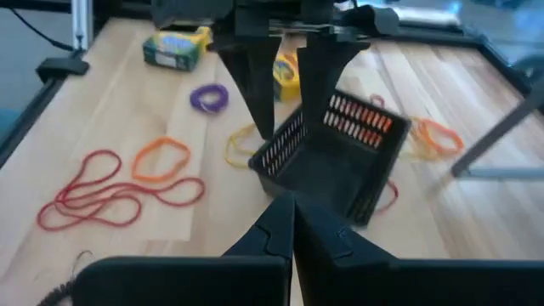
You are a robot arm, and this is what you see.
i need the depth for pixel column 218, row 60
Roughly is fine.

44 cm

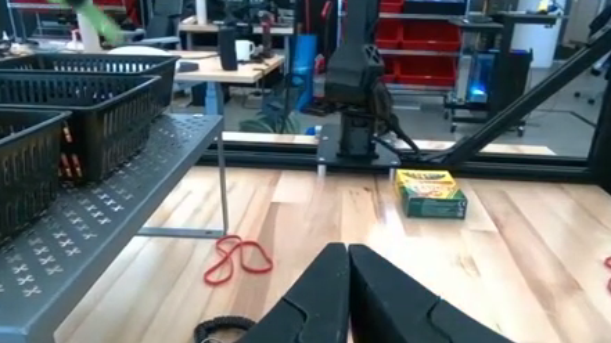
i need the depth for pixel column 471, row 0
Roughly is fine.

375 cm

